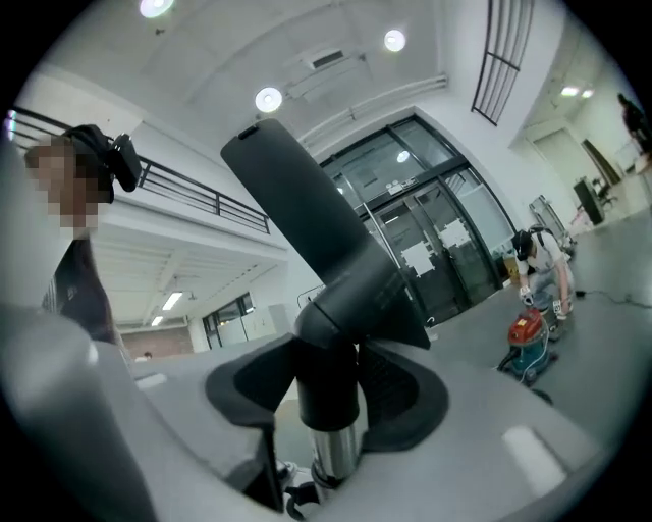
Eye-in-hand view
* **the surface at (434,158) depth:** 275.8 centimeters
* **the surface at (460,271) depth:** 226.9 centimeters
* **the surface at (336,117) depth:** 282.1 centimeters
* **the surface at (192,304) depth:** 385.8 centimeters
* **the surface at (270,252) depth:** 285.9 centimeters
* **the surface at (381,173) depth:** 316.4 centimeters
